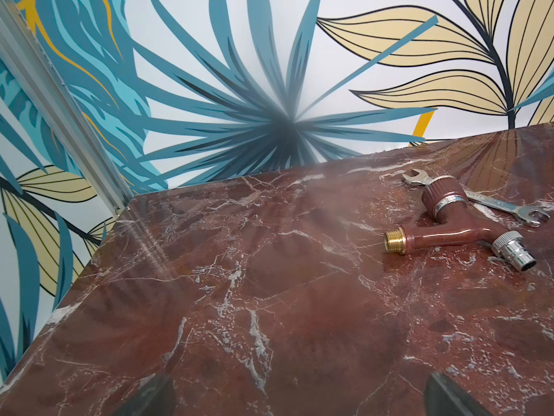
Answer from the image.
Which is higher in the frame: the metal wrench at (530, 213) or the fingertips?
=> the metal wrench at (530, 213)
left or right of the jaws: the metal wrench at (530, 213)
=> right
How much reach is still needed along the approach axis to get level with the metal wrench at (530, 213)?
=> roughly 18.5 cm
